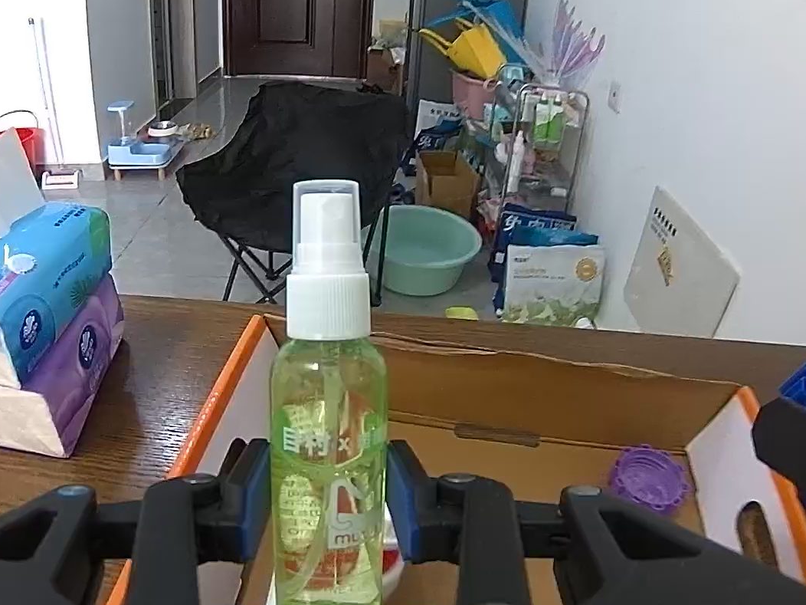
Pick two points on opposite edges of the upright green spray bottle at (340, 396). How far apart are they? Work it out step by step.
Actual span ≈ 2.8 cm
Edges: (271, 396), (387, 396)
Span in pixels = 387 - 271 = 116 px
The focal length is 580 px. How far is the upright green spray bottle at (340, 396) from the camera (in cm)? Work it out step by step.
Distance = focal length * actual span / span in pixels = 580 * 2.8 / 116 = 14.0 cm
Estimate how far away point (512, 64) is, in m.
1.920
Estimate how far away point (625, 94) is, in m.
1.410
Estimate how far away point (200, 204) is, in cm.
139.5
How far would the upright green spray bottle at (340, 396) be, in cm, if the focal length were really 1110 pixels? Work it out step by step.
Distance = focal length * actual span / span in pixels = 1110 * 2.8 / 116 = 26.8 cm
